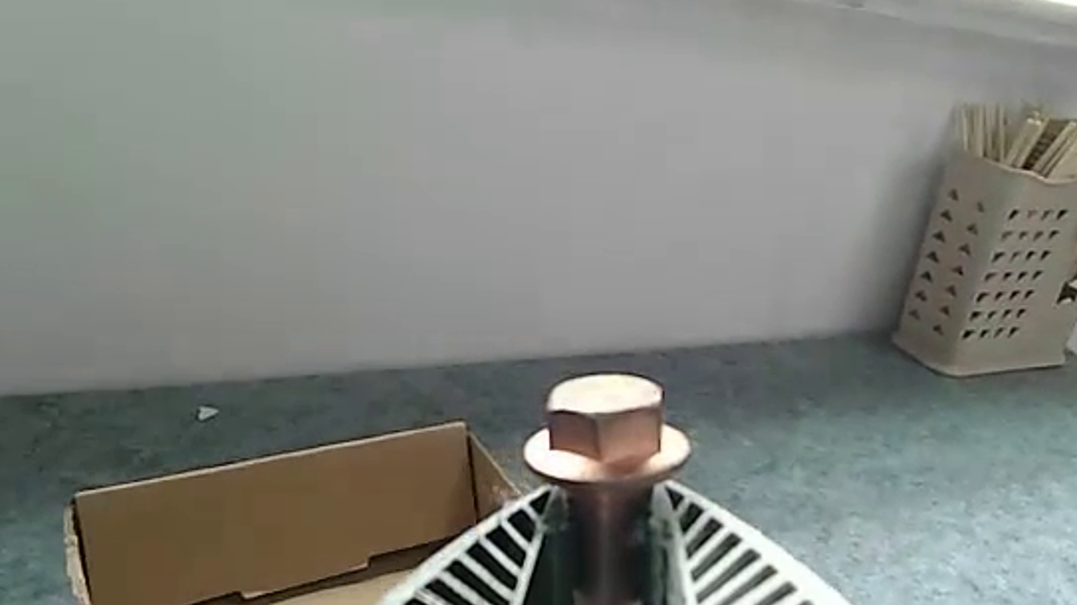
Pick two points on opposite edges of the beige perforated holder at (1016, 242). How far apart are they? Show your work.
Physical span ≈ 15.3 cm
Edges: (978, 373), (1041, 179)
Span in the image = √((1041 - 978)² + (373 - 179)²) = 204 px
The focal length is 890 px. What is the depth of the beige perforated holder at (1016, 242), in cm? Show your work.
Depth = focal length × physical span / span in the image = 890 × 15.3 / 204 = 66.8 cm
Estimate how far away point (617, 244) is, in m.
0.573
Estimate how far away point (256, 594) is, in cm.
34.9
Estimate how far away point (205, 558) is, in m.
0.336
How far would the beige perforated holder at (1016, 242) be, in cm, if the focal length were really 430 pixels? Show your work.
Depth = focal length × physical span / span in the image = 430 × 15.3 / 204 = 32.2 cm
